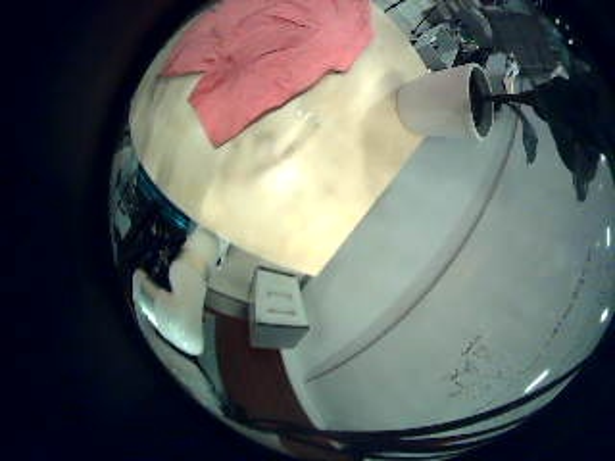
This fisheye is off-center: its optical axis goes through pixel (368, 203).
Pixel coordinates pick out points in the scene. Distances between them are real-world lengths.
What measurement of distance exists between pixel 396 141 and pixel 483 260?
1.989ft

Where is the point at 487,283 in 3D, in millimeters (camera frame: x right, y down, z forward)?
(491, 335, 439)

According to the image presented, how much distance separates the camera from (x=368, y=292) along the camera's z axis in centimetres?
77.8

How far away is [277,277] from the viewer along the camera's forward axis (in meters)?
1.024

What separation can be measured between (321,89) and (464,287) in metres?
0.836

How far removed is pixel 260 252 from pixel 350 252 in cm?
76.4

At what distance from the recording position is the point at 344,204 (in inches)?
15.37

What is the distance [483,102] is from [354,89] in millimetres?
343

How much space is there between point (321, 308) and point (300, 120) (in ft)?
3.981

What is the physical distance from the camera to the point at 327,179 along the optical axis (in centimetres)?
34.1

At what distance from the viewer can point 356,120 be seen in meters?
0.320

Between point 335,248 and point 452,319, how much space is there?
583 mm

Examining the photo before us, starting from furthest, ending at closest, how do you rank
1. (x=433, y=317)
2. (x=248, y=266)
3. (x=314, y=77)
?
(x=248, y=266), (x=433, y=317), (x=314, y=77)

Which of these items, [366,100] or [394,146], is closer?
[366,100]

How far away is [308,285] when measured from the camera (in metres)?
1.150

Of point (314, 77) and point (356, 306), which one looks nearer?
point (314, 77)

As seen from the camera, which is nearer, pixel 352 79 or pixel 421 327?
pixel 352 79

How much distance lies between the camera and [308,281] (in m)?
1.175

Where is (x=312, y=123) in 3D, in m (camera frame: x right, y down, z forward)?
(-0.124, -0.172, 0.276)

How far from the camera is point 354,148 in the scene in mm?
347

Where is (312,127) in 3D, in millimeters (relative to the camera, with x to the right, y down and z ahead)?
(-124, -164, 280)

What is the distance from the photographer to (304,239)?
1.198 ft

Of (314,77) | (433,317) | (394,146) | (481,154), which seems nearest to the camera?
(314,77)
